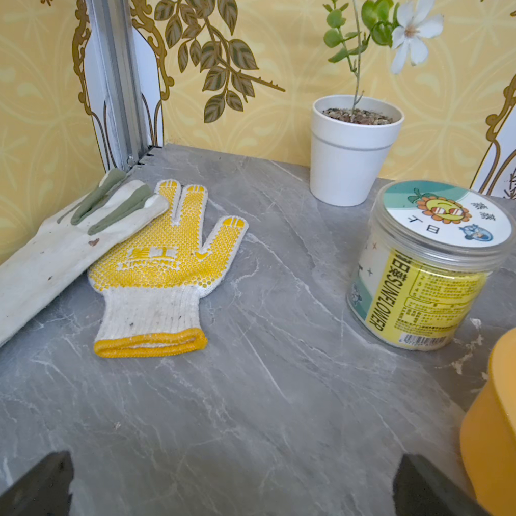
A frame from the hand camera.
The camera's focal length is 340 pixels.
The planar move that aligns the end effector with the small jar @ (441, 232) is 12.1 centimeters right and 2.3 centimeters up.
To be level with the small jar, the gripper must still advance 12.2 centimeters.
